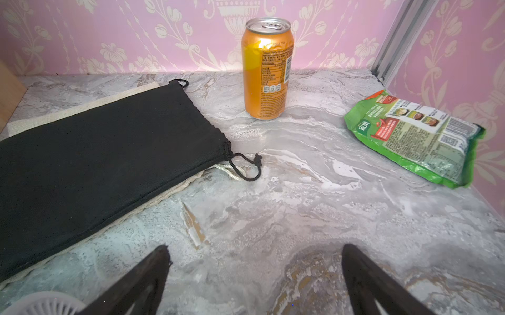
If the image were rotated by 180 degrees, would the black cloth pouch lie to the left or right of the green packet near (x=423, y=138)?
right
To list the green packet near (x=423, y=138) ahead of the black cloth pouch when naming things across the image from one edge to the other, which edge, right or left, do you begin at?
right
